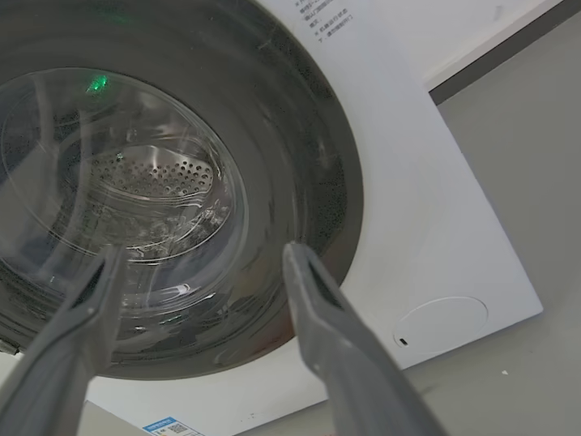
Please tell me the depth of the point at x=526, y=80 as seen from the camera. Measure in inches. That's 36.8 in.
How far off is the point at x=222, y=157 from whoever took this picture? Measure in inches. 15.1 in.
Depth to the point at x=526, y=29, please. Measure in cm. Somewhere near 99.2 cm.
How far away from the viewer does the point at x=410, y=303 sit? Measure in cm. 54.3 cm, roughly.
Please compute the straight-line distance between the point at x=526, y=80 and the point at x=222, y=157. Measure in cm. That's roughly 79.8 cm.
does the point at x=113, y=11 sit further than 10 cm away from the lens yes
